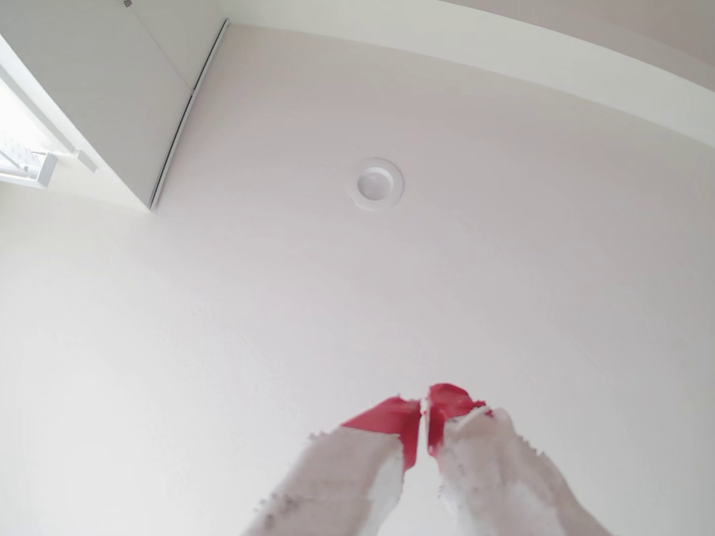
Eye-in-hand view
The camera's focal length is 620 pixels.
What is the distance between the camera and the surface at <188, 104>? 1113 millimetres.
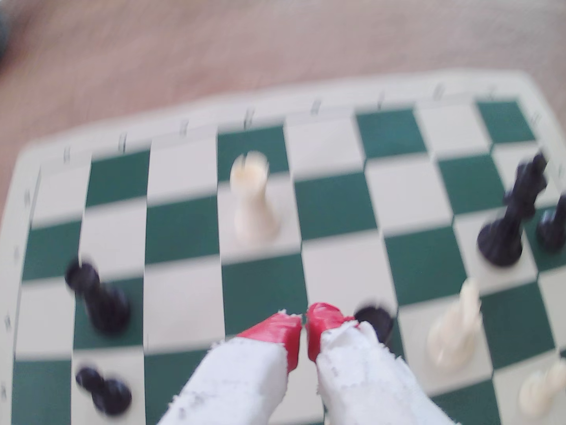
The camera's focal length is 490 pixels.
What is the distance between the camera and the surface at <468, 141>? 269 millimetres.
